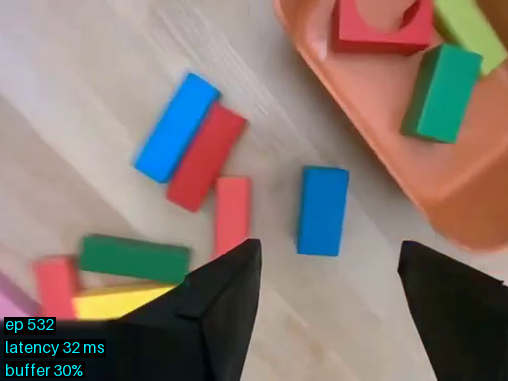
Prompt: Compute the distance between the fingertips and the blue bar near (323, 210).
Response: 0.126 meters.

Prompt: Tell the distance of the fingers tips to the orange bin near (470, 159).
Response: 0.201 meters.

